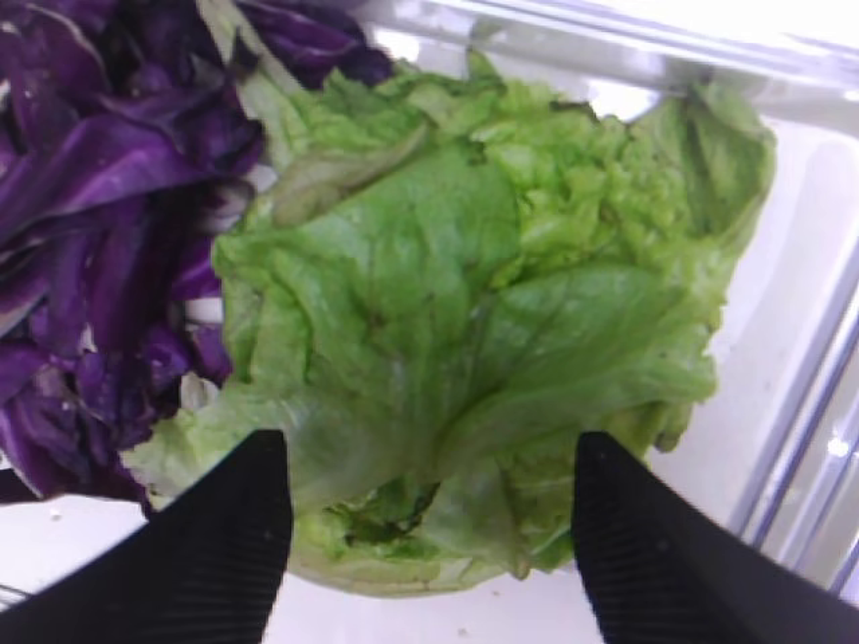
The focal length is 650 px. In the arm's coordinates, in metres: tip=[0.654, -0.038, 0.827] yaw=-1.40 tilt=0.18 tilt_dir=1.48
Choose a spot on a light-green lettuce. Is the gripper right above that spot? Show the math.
Light-green lettuce: pixel (470, 309)
Going straight down, the gripper lands at: (442, 446)
Gap right in the image ≈ 0.005 m
Gap up in the image ≈ 0.029 m
Image right, in the arm's axes = (cos(yaw), sin(yaw)) = (cos(-1.40), sin(-1.40)) = (0.170, -0.985)
Image up, in the arm's axes = (-sin(yaw), cos(yaw)) = (0.985, 0.170)
Move = gap right · image right + gap up · image up = 0.005 · (0.170, -0.985) + 0.029 · (0.985, 0.170) = (0.029, 0.000) m
Target = tip + move = (0.654, -0.038) + (0.029, 0.000) = (0.683, -0.038) m
Length of the move = √(0.029² + 0.000²) = 0.029 m
Lined up (within 0.02 m)? 0.029 ≥ 0.02, so no
